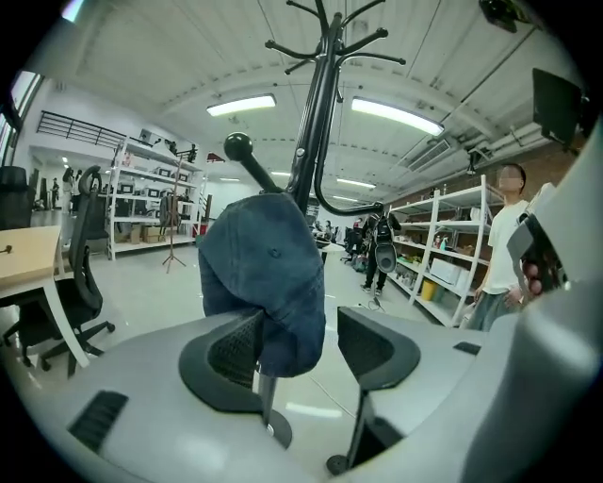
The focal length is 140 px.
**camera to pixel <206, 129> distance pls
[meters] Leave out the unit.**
2.66

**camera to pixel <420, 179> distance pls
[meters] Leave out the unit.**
3.34

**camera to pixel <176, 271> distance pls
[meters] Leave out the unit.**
1.79

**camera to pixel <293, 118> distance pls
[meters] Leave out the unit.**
2.27

